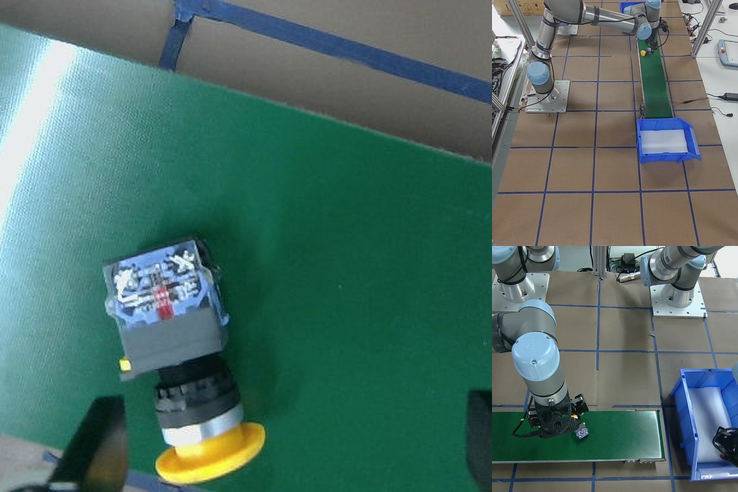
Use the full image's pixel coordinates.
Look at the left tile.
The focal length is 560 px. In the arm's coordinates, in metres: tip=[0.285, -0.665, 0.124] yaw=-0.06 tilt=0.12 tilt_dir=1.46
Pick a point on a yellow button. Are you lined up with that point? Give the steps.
Yellow button: at (180, 361)
Going straight down, the gripper lands at: (283, 358)
Gap right in the picture ≈ -0.036 m
Gap up in the picture ≈ 0.005 m
Picture right, in the arm's axes = (cos(yaw), sin(yaw)) = (cos(-0.06), sin(-0.06)) = (0.998, -0.060)
Picture up, in the arm's axes = (-sin(yaw), cos(yaw)) = (0.060, 0.998)
Move = gap right × picture right + gap up × picture up = -0.036 × (0.998, -0.060) + 0.005 × (0.060, 0.998) = (-0.036, 0.007) m
Goal = tip + move = (0.285, -0.665) + (-0.036, 0.007) = (0.249, -0.658) m
Length of the move = √((-0.036)² + 0.007²) = 0.037 m
Lined up (within 0.02 m)? 0.037 ≥ 0.02, so no
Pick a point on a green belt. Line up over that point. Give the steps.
Green belt: at (405, 275)
Going straight down, the gripper lands at: (283, 358)
Gap right in the picture ≈ 0.047 m
Gap up in the picture ≈ 0.031 m
Picture right, in the arm's axes = (cos(yaw), sin(yaw)) = (cos(-0.06), sin(-0.06)) = (0.998, -0.060)
Picture up, in the arm's axes = (-sin(yaw), cos(yaw)) = (0.060, 0.998)
Move = gap right × picture right + gap up × picture up = 0.047 × (0.998, -0.060) + 0.031 × (0.060, 0.998) = (0.049, 0.028) m
Goal = tip + move = (0.285, -0.665) + (0.049, 0.028) = (0.334, -0.637) m
Length of the move = √(0.049² + 0.028²) = 0.056 m
Lined up already (within 0.02 m)? 0.056 ≥ 0.02, so no
